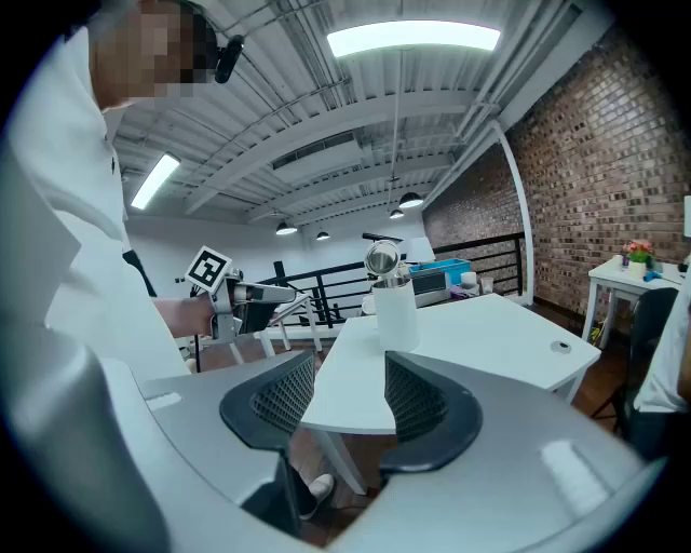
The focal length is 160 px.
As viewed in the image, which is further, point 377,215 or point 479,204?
point 377,215

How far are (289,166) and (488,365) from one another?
310.5cm

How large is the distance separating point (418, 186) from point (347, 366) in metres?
6.088

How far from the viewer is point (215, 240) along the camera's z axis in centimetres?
337.6

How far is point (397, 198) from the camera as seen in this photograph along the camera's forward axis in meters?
5.237

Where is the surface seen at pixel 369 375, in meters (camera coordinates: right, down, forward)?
(0.063, 0.289, 0.419)

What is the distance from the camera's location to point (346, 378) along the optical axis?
42.4 centimetres

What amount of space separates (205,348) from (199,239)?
2418 mm

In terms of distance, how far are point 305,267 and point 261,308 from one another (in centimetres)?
592.0

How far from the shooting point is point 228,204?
11.455 ft

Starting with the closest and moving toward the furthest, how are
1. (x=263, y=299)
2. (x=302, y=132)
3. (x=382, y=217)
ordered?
(x=263, y=299) < (x=302, y=132) < (x=382, y=217)

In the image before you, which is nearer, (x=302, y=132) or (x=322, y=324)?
(x=302, y=132)

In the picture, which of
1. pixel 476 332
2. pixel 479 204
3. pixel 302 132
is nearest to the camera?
pixel 476 332

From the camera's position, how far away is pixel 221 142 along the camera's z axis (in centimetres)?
156.9

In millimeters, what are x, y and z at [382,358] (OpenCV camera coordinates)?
(112, 269, 483)

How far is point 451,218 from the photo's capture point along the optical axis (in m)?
3.942

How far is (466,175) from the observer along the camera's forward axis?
2669 millimetres

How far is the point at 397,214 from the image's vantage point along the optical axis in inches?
212.90

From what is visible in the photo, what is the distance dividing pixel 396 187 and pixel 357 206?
4.950 feet

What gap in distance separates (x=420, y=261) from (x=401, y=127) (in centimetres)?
255.0

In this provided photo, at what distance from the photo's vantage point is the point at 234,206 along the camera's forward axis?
3757mm

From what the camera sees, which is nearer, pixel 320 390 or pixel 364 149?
pixel 320 390

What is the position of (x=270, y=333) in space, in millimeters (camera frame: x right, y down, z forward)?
(-1395, 1073, 2698)
